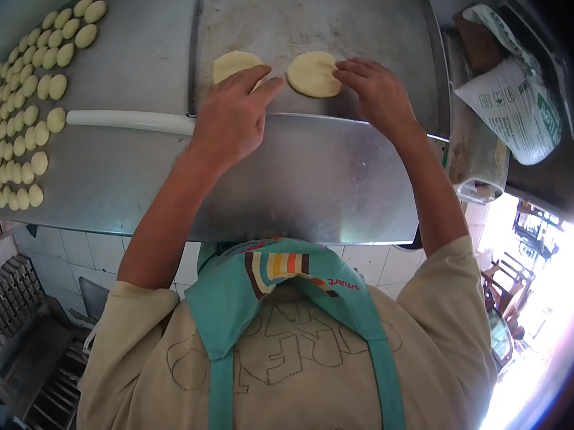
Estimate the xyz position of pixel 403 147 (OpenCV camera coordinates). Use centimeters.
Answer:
(16.5, -9.1, 26.7)

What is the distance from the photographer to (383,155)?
388mm

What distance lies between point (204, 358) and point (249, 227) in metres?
0.274

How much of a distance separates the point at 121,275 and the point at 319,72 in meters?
0.436

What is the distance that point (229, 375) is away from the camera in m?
0.150

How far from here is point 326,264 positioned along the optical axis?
0.307 metres

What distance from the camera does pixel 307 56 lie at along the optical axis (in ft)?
1.005

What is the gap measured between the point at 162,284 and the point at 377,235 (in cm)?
41.2

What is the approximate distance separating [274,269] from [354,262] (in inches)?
57.69

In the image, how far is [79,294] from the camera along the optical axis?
4.659 feet

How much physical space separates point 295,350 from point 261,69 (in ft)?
1.092

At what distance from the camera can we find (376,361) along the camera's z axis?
0.168 meters

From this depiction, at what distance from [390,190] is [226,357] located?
1.325 feet

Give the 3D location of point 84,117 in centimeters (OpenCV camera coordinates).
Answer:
(-39.0, -19.4, 26.2)

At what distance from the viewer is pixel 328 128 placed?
35.9 centimetres

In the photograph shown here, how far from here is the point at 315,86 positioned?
0.324 metres

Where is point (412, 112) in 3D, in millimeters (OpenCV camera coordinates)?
(187, -145, 259)

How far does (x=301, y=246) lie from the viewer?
0.320 m
